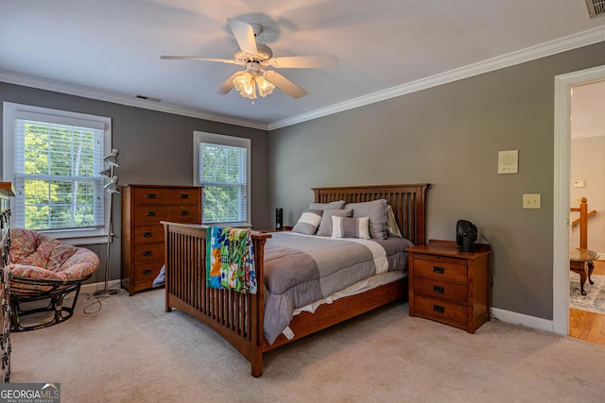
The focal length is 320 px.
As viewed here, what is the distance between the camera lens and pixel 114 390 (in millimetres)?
1841

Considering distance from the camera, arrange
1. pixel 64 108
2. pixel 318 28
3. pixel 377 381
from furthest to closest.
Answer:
pixel 64 108
pixel 318 28
pixel 377 381

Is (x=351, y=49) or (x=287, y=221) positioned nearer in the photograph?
(x=351, y=49)

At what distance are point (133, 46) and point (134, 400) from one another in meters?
2.63

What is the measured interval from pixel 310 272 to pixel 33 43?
296 centimetres

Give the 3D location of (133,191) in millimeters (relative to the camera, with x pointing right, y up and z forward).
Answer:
(-1962, 121, 3666)

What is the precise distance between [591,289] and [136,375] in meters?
4.91

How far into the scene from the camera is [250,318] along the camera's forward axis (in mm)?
2055

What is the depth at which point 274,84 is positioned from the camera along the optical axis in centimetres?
259

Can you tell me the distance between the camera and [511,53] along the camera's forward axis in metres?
2.80

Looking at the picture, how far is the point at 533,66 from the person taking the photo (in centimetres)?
275

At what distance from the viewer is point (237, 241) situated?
2.11 meters

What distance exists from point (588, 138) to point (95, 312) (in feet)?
26.6

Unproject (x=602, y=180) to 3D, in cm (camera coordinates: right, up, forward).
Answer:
(540, 37, 567)

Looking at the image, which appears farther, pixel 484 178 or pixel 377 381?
pixel 484 178

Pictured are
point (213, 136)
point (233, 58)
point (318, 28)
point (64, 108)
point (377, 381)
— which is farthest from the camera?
point (213, 136)

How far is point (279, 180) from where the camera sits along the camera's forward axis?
17.7 ft

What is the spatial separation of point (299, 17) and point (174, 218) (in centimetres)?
283

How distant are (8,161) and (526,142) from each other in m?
5.07

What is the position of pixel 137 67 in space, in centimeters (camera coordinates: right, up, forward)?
(-161, 131, 307)

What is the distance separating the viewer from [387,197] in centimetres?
382

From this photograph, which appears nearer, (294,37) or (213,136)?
(294,37)

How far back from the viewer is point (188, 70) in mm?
3131
